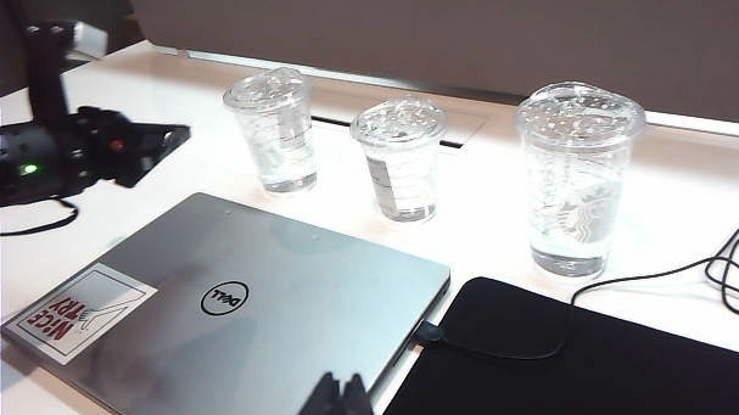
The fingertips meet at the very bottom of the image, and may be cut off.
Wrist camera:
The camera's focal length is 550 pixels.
Is the closed Dell laptop at column 233, row 319 positioned to the left or right of the gripper in this frame? -> Left
Is the gripper going to be short of the closed Dell laptop at column 233, row 319 even after moving 50 centimeters in the direction it points? -> No
